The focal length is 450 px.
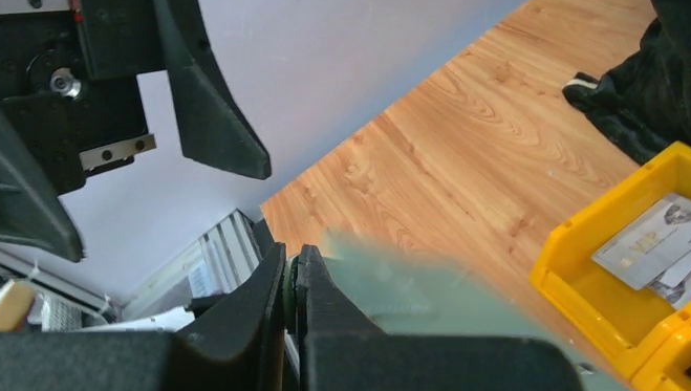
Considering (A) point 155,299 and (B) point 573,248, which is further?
(A) point 155,299

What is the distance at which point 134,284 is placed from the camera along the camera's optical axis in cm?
79.5

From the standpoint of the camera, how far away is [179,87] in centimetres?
23.9

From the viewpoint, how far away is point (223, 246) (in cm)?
76.4

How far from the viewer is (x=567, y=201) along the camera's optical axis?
1.738 feet

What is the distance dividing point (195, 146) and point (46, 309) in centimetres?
66.3

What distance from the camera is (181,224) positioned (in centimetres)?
76.8

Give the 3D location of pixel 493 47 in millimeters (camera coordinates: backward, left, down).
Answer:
(-724, -231, -233)

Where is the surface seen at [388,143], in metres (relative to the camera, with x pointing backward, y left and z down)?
(-0.718, -0.066, -0.083)

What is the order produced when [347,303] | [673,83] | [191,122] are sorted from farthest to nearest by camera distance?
[673,83] > [191,122] > [347,303]

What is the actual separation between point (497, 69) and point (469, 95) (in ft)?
0.193

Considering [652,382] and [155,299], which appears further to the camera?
[155,299]

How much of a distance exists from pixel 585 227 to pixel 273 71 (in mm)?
466

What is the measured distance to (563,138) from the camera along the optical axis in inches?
22.70

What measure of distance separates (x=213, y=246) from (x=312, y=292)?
2.351ft

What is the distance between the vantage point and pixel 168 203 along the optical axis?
73.3 centimetres

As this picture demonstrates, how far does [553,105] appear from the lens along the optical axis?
2.010ft

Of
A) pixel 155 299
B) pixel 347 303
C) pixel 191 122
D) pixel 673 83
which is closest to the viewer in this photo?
pixel 347 303

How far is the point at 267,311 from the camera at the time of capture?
87mm

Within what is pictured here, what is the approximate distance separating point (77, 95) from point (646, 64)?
21.46 inches

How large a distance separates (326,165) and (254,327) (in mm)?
683

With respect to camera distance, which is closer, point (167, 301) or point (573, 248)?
point (573, 248)

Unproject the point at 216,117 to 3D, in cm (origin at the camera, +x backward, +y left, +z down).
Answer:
(-22.5, 6.6, -4.0)
